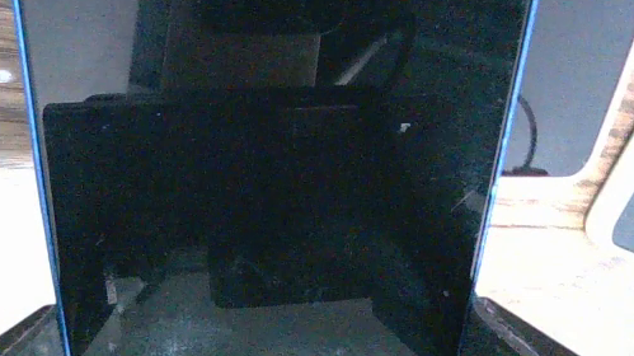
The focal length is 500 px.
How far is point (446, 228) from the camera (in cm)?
8.0
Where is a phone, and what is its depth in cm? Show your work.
Location: (273, 38)
Endpoints: (33, 143), (501, 149)
Apparent size = √((501 - 33)² + (149 - 143)²) = 468 px
Actual size ≈ 7.0 cm
Distance from the camera = focal length · actual size / apparent size = 500 · 7.0 / 468 = 7.5 cm
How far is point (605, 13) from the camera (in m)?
0.176
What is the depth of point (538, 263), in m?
0.230
